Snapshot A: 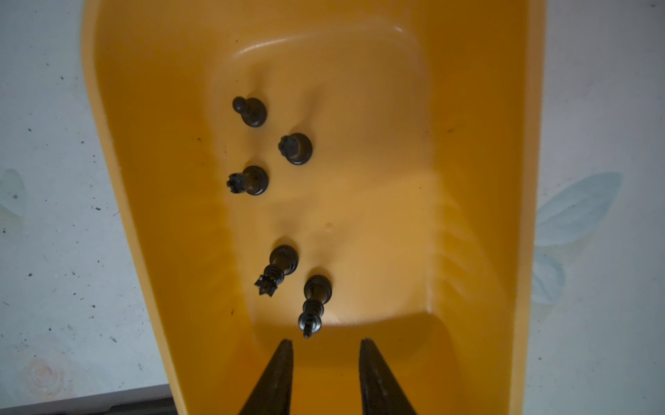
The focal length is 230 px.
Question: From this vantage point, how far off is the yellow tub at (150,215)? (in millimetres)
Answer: 107

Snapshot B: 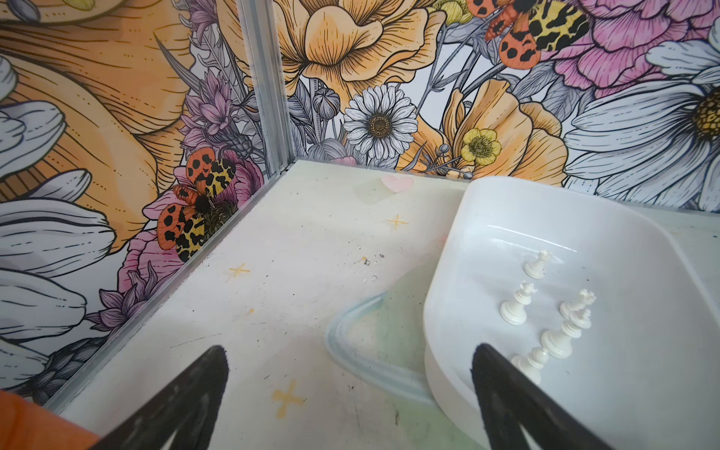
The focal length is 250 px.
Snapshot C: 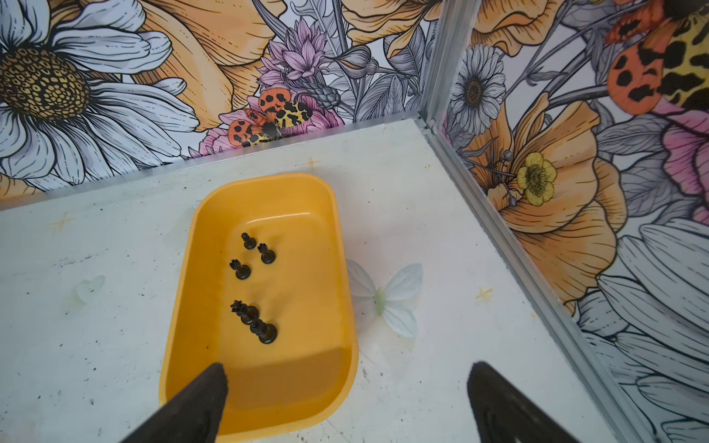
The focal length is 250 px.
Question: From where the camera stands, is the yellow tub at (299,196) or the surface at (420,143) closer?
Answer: yellow tub at (299,196)

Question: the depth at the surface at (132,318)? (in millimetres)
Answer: 294

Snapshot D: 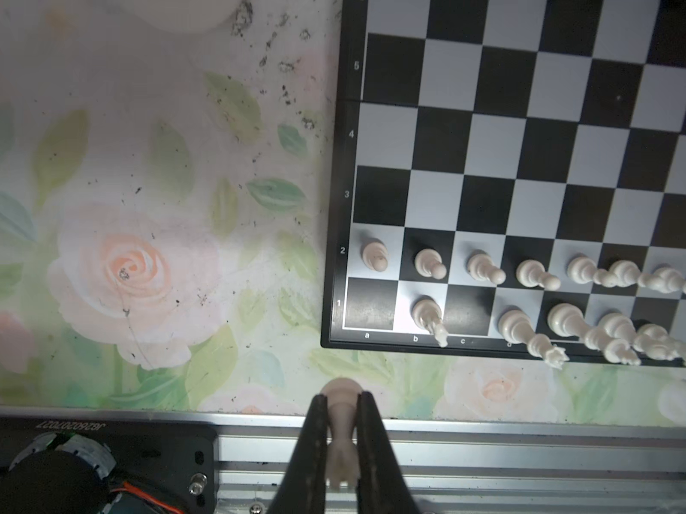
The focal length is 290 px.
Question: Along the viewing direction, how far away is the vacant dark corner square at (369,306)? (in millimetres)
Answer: 185

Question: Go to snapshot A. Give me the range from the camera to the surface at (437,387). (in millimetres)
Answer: 148

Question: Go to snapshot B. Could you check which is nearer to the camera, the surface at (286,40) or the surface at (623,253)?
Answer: surface at (623,253)

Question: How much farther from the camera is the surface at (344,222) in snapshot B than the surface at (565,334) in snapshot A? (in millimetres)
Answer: 171

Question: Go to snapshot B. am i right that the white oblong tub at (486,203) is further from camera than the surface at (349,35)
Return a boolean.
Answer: False

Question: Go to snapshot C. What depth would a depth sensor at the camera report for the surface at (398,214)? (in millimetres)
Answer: 356

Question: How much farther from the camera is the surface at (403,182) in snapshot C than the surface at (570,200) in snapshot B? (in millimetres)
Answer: 112

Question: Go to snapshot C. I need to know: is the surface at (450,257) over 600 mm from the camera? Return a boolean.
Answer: False

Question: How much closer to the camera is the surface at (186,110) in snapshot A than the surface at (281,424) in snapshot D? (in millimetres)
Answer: 91

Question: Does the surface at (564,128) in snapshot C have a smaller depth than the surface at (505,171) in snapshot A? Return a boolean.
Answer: False

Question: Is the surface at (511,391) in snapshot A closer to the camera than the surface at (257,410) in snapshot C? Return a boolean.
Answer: True

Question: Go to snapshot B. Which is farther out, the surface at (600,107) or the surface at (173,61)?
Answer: surface at (600,107)

